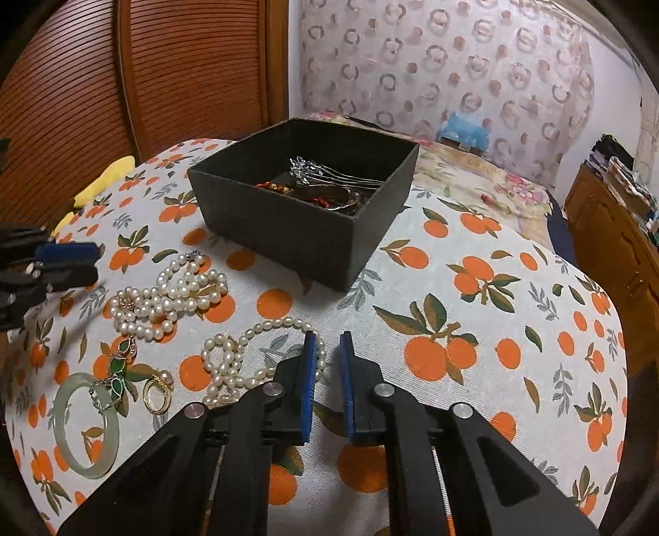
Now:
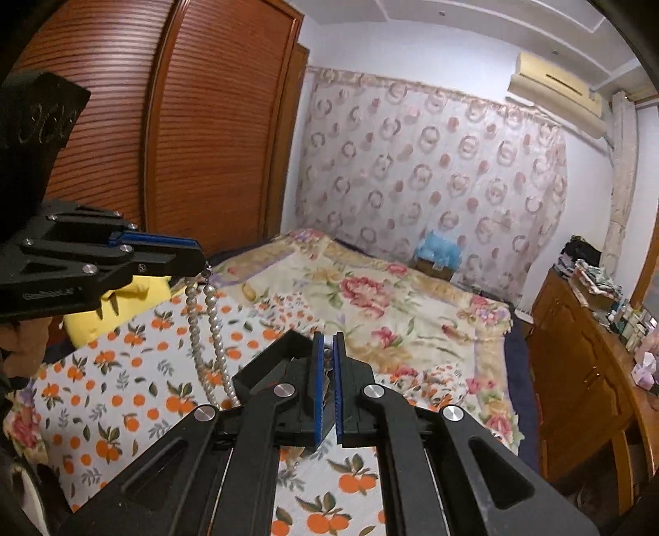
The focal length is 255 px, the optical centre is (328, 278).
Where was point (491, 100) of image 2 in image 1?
out of view
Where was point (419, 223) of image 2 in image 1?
[439, 105]
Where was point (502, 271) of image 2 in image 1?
[533, 158]
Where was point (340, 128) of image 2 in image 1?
[339, 19]
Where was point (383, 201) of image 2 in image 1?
[396, 83]
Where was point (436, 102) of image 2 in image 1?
out of view
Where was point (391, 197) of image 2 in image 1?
[405, 80]
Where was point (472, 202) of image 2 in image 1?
[494, 85]
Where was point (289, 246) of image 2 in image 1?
hidden
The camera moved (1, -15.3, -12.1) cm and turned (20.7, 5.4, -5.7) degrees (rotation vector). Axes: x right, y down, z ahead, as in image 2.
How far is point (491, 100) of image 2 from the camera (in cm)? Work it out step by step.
Match in image 1: out of view, so can't triangulate
Depth by eye ≈ 128.7 cm
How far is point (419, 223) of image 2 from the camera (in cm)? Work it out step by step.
Match in image 1: (439, 105)
Lens distortion: too large to triangulate
Depth by eye ≈ 196.9 cm
